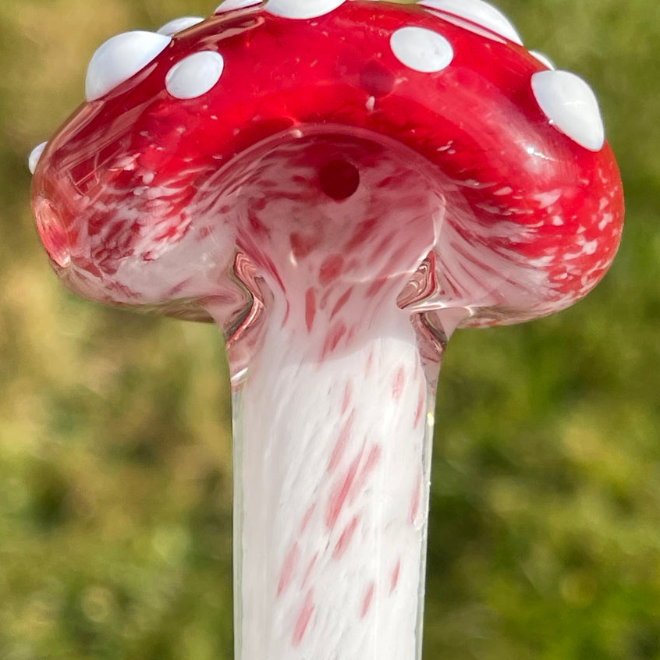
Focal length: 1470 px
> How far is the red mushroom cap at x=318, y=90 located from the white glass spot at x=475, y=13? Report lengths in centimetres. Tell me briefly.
1.5 cm
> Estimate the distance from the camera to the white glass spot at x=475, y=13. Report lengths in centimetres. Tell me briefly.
Estimated at 10.0 cm.
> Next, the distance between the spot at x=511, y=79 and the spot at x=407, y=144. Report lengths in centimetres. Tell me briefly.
The distance is about 0.8 cm.
